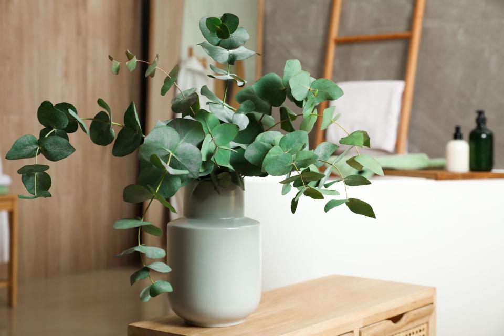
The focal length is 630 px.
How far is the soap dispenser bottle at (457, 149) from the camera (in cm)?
226.2
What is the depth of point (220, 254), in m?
1.032
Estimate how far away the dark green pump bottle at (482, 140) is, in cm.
227.1
